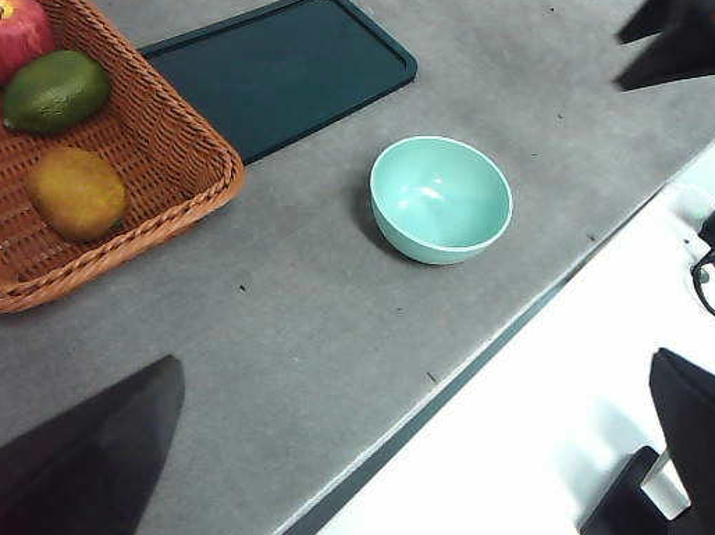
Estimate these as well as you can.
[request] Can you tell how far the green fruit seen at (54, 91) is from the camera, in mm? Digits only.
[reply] 477
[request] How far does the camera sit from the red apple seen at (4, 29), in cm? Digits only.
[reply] 47.6
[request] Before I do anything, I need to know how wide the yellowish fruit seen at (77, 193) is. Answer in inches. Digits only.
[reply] 2.7
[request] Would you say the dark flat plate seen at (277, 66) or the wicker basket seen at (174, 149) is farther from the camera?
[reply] dark flat plate
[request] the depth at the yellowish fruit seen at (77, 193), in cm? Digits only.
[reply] 43.2
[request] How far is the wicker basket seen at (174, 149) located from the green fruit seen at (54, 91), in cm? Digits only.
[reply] 9.5
